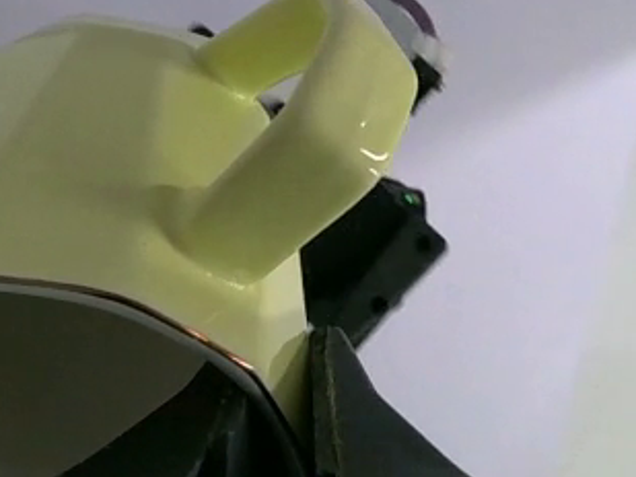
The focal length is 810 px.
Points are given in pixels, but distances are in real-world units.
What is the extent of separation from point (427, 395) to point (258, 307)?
870 millimetres

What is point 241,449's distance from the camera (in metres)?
0.101

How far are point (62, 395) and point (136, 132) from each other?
0.049 meters

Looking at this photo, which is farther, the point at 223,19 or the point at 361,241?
the point at 223,19

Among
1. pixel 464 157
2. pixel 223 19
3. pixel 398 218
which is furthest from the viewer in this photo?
pixel 464 157

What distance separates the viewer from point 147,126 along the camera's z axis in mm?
126

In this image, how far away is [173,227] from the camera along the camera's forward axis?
0.355 ft

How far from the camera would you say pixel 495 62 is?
2.984 feet

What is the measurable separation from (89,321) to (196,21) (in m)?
0.766

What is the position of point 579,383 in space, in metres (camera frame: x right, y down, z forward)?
(0.326, 0.181, 1.001)

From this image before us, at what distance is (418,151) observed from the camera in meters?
0.909

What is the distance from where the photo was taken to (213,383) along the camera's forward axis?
109mm

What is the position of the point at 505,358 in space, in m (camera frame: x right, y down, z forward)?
(0.226, 0.145, 0.968)

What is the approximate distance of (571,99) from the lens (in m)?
0.932

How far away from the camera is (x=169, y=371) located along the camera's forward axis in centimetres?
13.9

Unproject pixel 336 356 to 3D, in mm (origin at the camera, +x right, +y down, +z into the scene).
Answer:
(3, 18, 122)

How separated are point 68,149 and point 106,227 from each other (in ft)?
0.062

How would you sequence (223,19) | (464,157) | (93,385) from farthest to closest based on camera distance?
(464,157) → (223,19) → (93,385)

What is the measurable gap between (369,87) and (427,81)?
0.255 m

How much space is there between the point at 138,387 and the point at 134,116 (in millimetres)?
47

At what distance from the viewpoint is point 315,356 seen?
0.414 feet

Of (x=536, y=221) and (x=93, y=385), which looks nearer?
(x=93, y=385)
